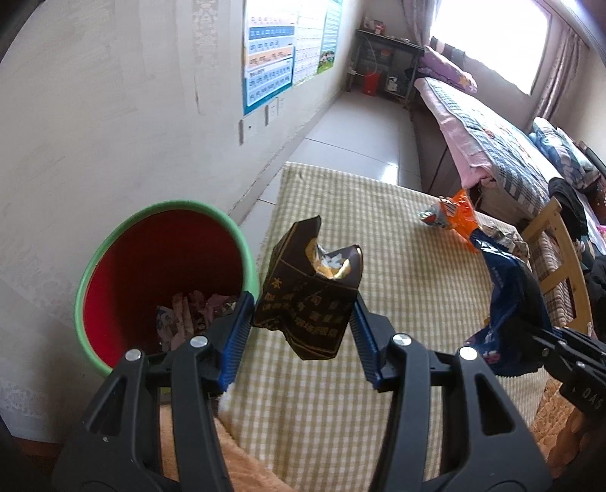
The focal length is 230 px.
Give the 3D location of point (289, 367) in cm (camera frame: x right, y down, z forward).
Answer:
(-1.2, 12.7, 20.5)

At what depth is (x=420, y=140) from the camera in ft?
4.301

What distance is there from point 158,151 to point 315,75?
109.2 centimetres

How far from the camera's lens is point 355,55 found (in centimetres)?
179.7

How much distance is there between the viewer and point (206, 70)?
39.1 centimetres

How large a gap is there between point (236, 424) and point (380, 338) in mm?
177

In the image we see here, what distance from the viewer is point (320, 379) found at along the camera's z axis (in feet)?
0.660

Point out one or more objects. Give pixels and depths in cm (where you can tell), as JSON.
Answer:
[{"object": "checked tablecloth", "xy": [341, 397], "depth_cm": 19.1}, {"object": "bin", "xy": [81, 288]}, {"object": "crumpled dark brown wrapper", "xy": [310, 298], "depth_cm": 9.5}]

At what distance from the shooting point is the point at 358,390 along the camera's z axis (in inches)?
7.71

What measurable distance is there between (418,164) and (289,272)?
1.518 metres

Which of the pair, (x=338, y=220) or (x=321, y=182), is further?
(x=321, y=182)

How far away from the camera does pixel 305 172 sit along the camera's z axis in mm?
386

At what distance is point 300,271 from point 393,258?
9.53 inches

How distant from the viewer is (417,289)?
274 mm

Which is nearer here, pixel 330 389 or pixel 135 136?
pixel 330 389

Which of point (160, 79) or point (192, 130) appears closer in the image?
point (160, 79)

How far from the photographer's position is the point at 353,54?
178.5cm

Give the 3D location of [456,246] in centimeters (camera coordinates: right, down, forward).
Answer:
(25.8, 1.3, 32.7)
